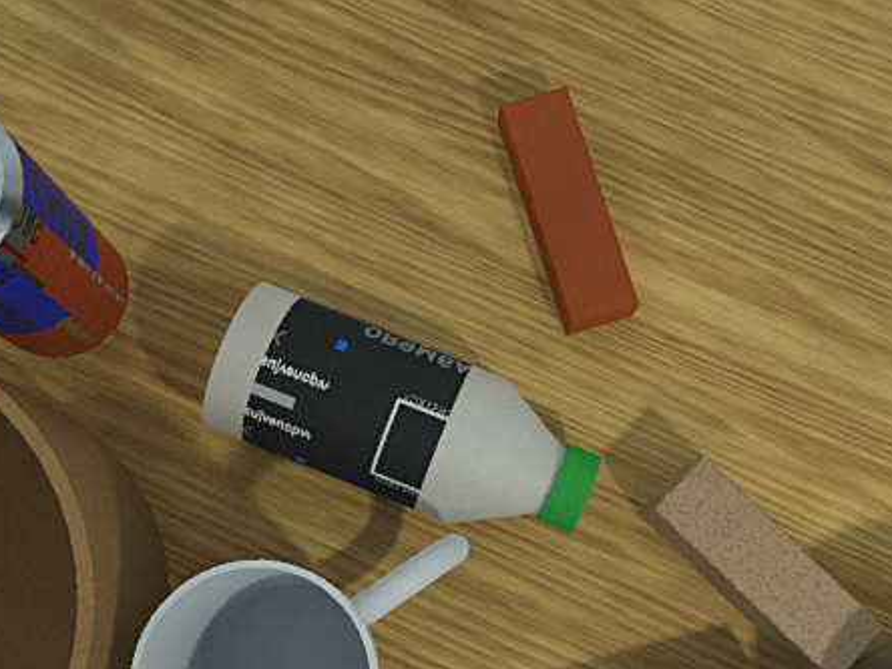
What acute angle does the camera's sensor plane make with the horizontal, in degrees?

12

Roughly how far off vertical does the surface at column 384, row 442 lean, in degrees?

64

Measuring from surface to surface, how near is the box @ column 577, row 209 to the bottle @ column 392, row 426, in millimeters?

34

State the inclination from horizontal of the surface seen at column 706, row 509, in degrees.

0

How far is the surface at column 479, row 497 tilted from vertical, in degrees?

39

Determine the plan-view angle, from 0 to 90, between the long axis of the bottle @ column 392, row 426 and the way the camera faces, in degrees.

72

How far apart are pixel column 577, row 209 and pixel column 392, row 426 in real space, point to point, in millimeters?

116

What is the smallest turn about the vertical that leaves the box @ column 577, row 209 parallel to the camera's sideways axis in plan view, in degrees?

73

